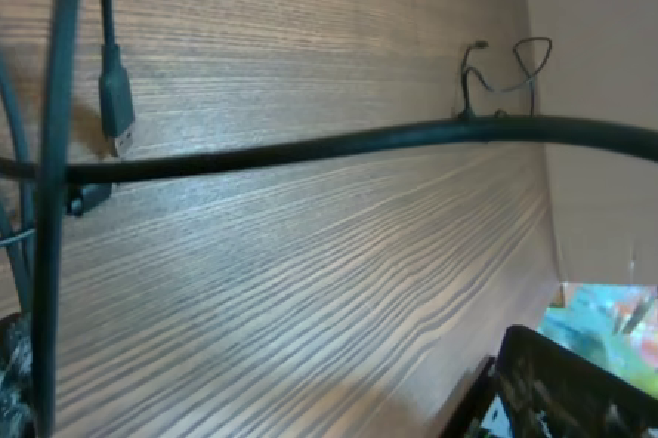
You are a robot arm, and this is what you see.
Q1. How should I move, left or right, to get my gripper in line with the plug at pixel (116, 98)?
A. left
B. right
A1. A. left

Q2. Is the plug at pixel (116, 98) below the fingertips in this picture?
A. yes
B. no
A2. B. no

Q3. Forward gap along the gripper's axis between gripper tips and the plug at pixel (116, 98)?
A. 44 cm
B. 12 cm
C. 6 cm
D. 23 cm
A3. B. 12 cm

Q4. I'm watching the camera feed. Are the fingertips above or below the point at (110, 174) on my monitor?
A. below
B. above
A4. A. below

